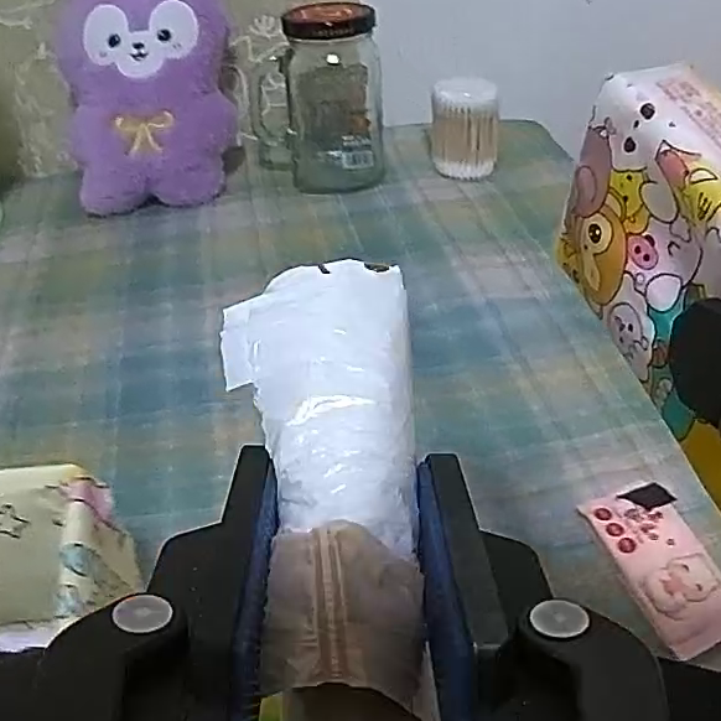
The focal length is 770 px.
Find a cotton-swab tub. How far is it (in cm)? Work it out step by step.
Position in the image: (466, 134)
Endpoints: (464, 77), (464, 180)
Span in pixels = 180 − 77 = 103 px
Actual span ≈ 8.3 cm
Depth = focal length × actual span ÷ span in pixels = 770 × 8.3 ÷ 103 = 62.0 cm
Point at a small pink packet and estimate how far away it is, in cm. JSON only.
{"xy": [662, 574], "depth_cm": 28.2}
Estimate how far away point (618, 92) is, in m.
0.128
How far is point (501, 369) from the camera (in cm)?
41.2
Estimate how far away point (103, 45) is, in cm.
54.8
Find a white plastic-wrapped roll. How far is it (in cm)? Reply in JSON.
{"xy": [340, 388], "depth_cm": 11.5}
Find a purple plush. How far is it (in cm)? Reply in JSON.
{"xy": [150, 91], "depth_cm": 55.1}
